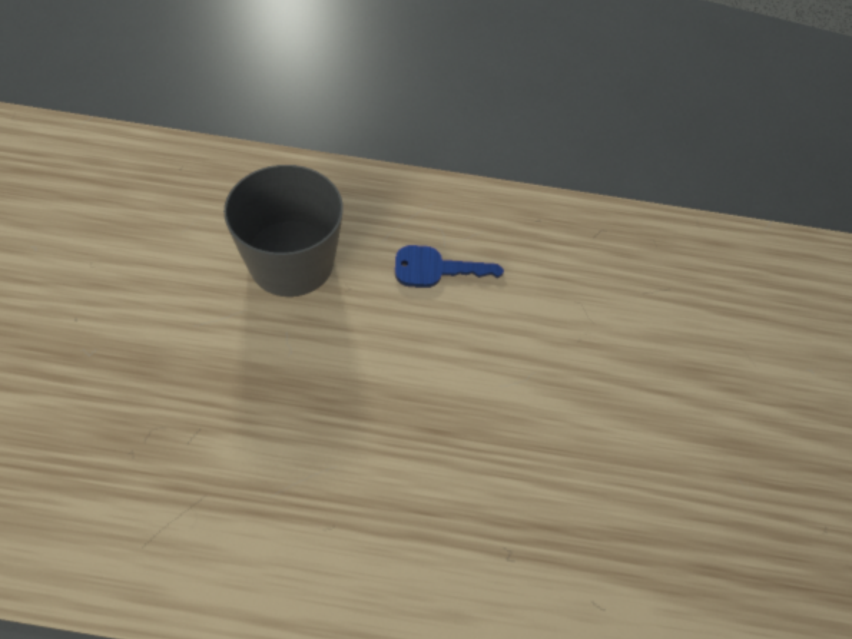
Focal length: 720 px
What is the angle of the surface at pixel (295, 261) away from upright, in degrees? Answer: 6
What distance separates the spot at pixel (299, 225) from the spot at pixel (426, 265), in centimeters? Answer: 6.8
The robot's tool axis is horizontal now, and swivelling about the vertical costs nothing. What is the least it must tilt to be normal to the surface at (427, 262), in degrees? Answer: 90
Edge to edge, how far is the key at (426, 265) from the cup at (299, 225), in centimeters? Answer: 3.0
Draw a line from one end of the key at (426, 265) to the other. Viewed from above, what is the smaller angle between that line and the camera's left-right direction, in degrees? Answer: 2
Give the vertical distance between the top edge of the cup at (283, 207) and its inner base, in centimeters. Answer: 3.5
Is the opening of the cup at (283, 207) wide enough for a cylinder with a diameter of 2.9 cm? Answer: Yes
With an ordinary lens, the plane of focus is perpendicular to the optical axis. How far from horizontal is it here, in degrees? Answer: 32
